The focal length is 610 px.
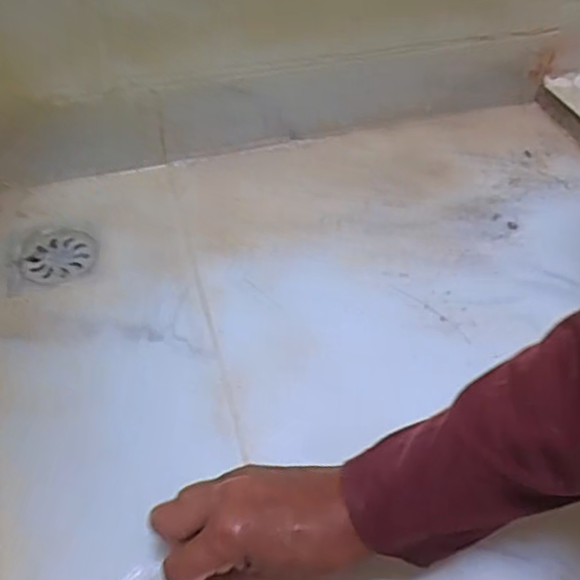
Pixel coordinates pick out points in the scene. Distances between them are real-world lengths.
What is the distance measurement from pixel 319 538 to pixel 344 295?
0.862 ft

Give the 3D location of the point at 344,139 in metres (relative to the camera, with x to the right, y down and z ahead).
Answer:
(0.064, -0.178, 0.723)

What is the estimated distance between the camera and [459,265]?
1.974 ft

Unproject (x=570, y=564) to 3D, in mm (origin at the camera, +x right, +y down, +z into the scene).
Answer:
(190, 186, 413)

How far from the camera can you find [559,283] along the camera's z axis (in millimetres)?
585

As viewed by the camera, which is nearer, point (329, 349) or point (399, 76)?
point (329, 349)

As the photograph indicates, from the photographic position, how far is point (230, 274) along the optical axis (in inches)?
23.42

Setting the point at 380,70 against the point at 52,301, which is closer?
the point at 52,301

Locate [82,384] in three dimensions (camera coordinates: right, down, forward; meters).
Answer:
(-0.173, 0.079, 0.507)

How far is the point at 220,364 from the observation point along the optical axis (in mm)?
524

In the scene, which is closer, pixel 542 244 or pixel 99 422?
pixel 99 422

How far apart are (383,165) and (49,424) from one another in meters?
0.459

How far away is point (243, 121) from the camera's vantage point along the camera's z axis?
0.710 metres

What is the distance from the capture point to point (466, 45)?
2.296 feet

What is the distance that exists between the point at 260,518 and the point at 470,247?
372 millimetres

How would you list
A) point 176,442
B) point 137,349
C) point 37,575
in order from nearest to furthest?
point 37,575 < point 176,442 < point 137,349

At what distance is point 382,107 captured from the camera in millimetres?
718

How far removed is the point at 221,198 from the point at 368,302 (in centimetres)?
20.6

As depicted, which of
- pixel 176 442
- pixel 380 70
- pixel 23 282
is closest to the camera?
pixel 176 442

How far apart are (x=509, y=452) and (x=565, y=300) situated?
28.4 cm

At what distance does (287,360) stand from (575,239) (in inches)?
13.02

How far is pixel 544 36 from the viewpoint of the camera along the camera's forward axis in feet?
2.361

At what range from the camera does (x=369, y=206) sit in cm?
65.7
